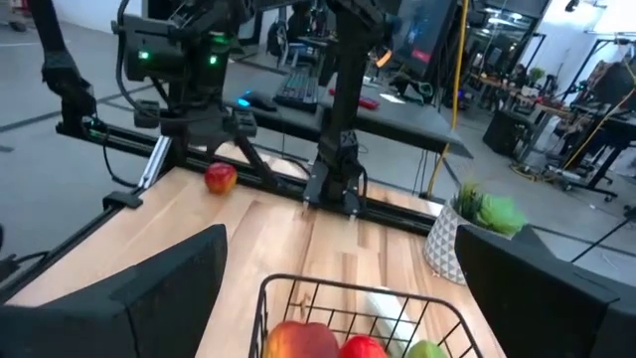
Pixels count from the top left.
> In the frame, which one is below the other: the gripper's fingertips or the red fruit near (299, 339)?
the red fruit near (299, 339)
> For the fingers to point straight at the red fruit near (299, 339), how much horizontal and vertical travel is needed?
2.4 cm left; 15.9 cm down
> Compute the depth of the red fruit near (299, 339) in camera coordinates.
26.4 cm
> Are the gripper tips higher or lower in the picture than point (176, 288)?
higher
